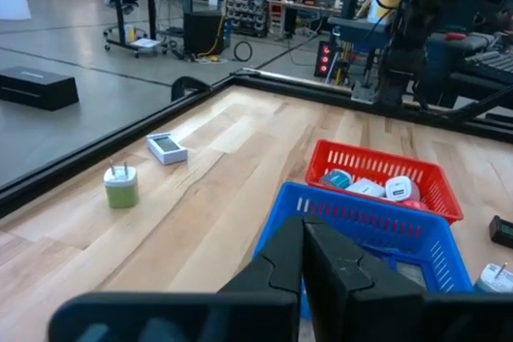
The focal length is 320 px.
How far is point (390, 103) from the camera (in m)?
0.69
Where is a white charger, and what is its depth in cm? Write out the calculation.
Position in the image: (401, 191)
Endpoints: (385, 188), (418, 188)
Apparent size = 418 - 385 = 33 px
Real size ≈ 3.7 cm
Depth = focal length × real size / apparent size = 320 × 3.7 / 33 = 35.9 cm
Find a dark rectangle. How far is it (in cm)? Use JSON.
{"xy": [35, 88], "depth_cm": 236.8}
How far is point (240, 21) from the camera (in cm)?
505.2
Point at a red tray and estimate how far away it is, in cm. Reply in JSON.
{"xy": [376, 166], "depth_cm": 39.2}
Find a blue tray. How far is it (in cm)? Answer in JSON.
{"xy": [403, 235], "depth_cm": 29.6}
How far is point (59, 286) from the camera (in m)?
0.24
